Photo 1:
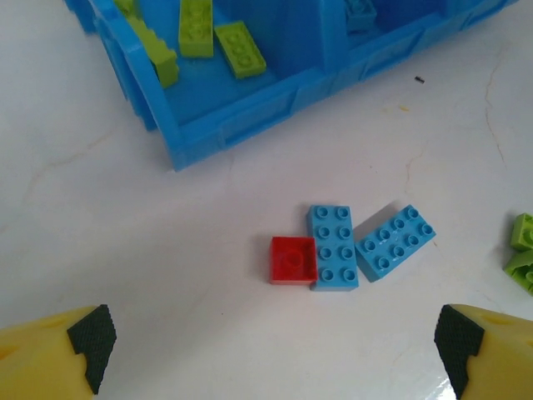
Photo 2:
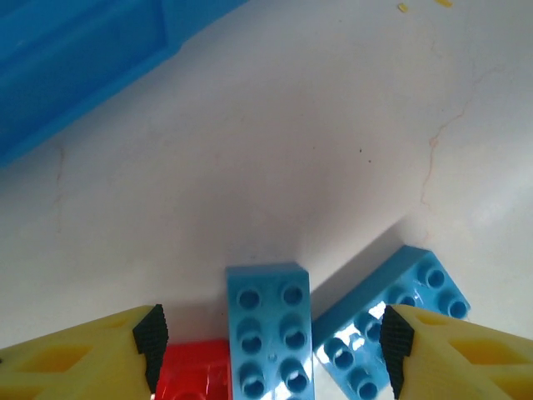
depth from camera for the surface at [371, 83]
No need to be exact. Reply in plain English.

The camera is 149 millimetres from the surface at [371, 83].

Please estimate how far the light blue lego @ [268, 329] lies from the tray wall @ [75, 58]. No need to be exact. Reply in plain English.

Looks like 107 millimetres.

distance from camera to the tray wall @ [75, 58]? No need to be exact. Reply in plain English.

About 87 millimetres.

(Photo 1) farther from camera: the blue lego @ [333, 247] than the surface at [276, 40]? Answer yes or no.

no

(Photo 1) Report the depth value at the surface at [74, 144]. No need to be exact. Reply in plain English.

276 millimetres from the camera.

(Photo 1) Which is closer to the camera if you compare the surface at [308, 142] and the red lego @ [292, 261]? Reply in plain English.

That's the red lego @ [292, 261].

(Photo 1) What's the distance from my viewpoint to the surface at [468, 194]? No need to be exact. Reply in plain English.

Approximately 300 millimetres.

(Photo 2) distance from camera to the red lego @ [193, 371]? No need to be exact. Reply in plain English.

That's 114 millimetres.

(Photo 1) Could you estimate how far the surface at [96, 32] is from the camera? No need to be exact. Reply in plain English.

329 millimetres from the camera.

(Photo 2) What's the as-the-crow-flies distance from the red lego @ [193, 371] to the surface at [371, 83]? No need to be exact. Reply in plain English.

Looks like 140 millimetres.

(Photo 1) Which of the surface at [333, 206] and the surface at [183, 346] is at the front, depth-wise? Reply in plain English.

the surface at [183, 346]

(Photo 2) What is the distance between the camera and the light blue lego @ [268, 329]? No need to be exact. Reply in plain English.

I'd say 122 millimetres.

